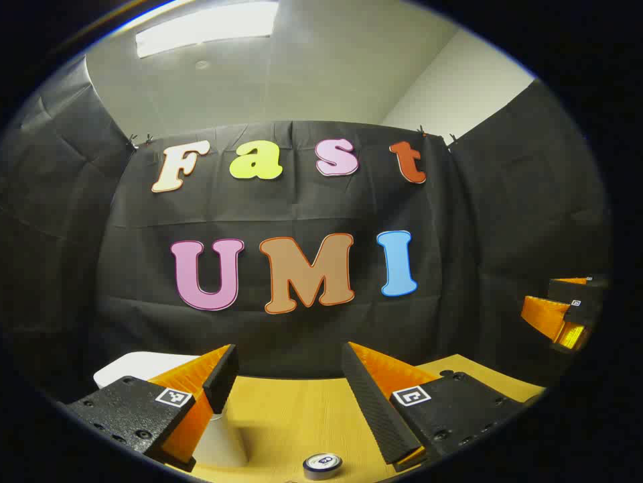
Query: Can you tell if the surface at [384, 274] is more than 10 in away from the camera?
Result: Yes
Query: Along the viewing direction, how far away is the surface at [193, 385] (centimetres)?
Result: 7.4
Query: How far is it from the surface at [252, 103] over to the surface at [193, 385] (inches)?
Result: 93.2
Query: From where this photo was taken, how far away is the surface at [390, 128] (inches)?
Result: 34.8
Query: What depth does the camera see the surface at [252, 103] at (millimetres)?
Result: 1634
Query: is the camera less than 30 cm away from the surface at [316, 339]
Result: No
